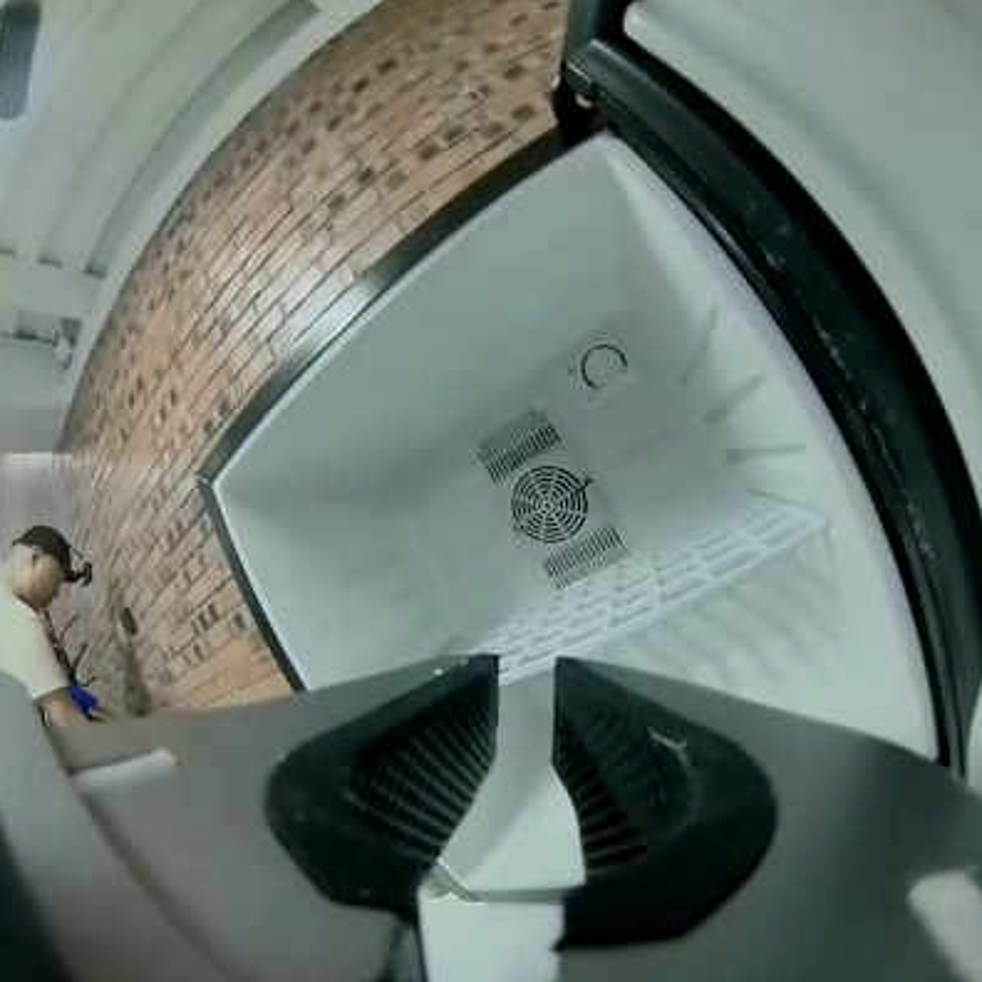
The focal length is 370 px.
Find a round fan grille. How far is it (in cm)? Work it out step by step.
Pixel: (546, 499)
Edge pixels: (512, 504), (586, 504)
Span in pixels = 586 - 512 = 74 px
Physical span ~ 7.9 cm
Distance = focal length * physical span / span in pixels = 370 * 7.9 / 74 = 39.5 cm
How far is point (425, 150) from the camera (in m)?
0.553
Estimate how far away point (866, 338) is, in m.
0.087
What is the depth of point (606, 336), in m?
0.361
